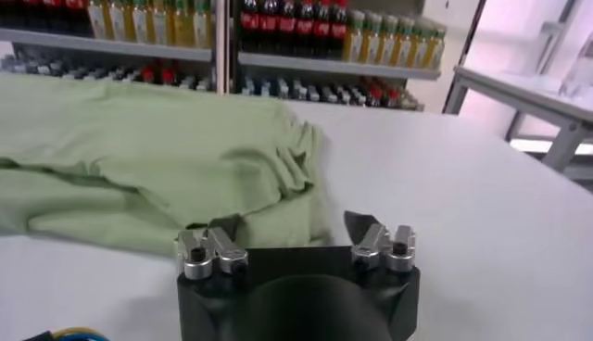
Question: Estimate the distance between the camera and the point at (569, 84).
Answer: About 876 mm.

Question: So how far away from us is the point at (510, 194) in this picture?
Answer: About 324 mm.

Question: Answer this for the image: the point at (514, 128) closer to the camera than the point at (391, 102)?
Answer: Nope.

Question: What's the range from the camera to the point at (431, 16)?
Answer: About 1460 mm.

Question: What depth would a depth sensor at the camera report for the point at (64, 165)?
Answer: About 258 mm.

Question: In this picture, how far from the camera is the point at (445, 241)?
Answer: About 243 mm.

Question: Could you work out the distance between the point at (514, 128) and the point at (391, 102)?
Answer: About 1397 mm.

